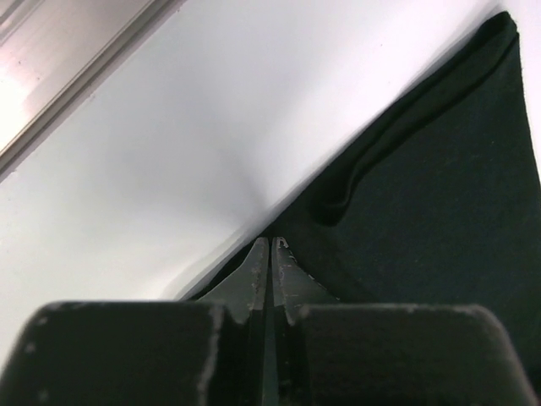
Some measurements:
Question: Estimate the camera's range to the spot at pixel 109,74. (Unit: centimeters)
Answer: Around 10.3 centimeters.

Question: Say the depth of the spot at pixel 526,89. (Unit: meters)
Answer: Around 0.179 meters.

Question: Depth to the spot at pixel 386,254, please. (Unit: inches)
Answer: Around 7.8 inches.

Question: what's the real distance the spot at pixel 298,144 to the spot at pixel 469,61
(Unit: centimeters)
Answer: Around 8.7 centimeters.

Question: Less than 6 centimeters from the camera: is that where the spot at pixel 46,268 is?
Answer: No.

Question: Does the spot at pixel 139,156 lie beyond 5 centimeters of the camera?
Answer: Yes.

